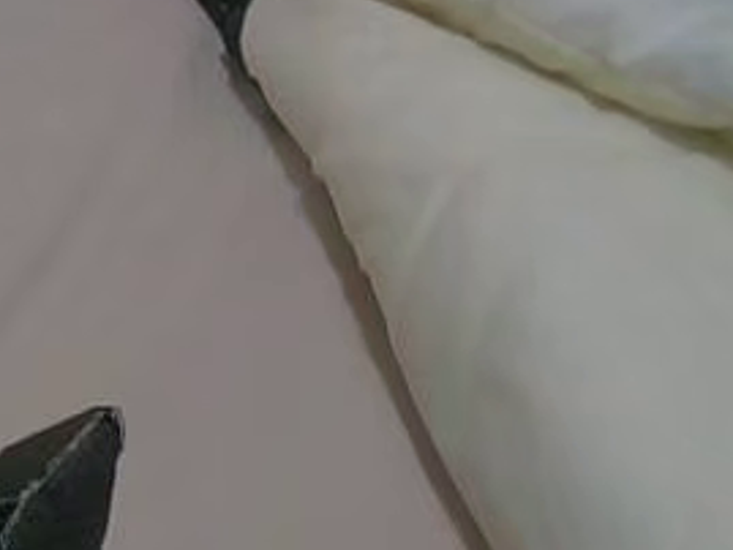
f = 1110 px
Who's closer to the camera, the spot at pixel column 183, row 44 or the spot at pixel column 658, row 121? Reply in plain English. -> Pretty sure it's the spot at pixel column 658, row 121.
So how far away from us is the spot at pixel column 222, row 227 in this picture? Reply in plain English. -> About 301mm.
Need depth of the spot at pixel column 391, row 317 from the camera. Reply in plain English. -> About 264mm.
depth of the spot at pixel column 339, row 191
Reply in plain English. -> Depth: 283mm.
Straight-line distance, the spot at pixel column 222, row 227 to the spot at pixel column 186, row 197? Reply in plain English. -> 15mm or so.
